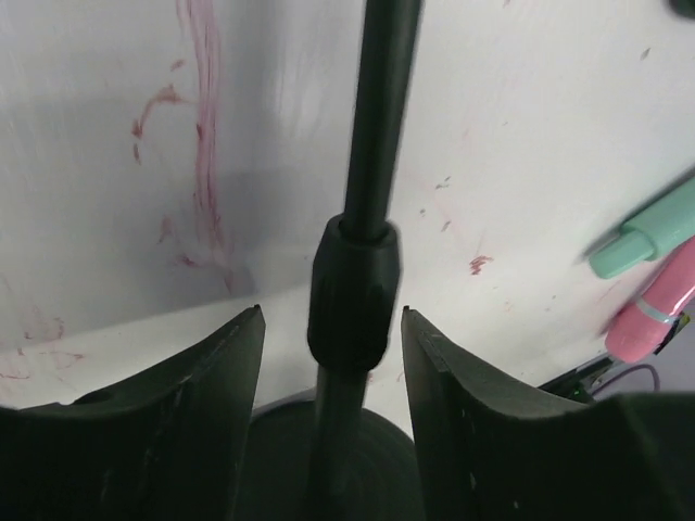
Query: What's the depth to the pole at (358, 261)? A rough figure will do.
Result: 4 in
Query: Does the surface at (431, 309) or the surface at (646, 245) sit farther from the camera?
Result: the surface at (646, 245)
Query: What's the camera depth reading for the surface at (498, 17)? A rough figure will do.
Result: 5 in
Query: hey which is further back, the surface at (485, 125) or the surface at (570, 252)
Result: the surface at (570, 252)
